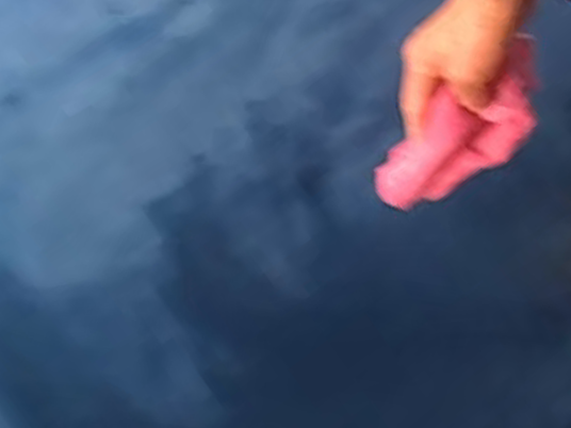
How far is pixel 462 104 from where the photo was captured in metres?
0.59

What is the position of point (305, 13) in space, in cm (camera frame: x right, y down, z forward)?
(2.0, -20.4, 86.9)

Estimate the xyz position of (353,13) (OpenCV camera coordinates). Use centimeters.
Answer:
(6.8, -20.4, 86.4)

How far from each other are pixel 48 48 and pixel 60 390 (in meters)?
0.33

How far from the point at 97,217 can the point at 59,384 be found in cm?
15.0

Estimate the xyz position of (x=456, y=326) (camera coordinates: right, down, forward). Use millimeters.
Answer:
(157, 103, 782)

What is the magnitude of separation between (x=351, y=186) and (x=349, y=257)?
6.7 cm

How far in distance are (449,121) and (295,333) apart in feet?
0.97

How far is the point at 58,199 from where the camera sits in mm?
869

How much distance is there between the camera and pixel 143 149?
0.86m

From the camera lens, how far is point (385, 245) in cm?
81.3

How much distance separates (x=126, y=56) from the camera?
0.90 metres

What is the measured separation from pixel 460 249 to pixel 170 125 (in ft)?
1.00

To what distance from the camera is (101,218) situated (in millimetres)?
853

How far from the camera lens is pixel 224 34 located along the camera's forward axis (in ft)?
2.88

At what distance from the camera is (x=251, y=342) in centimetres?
81.5

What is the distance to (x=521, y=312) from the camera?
77.3cm

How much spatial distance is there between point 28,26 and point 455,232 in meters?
0.48
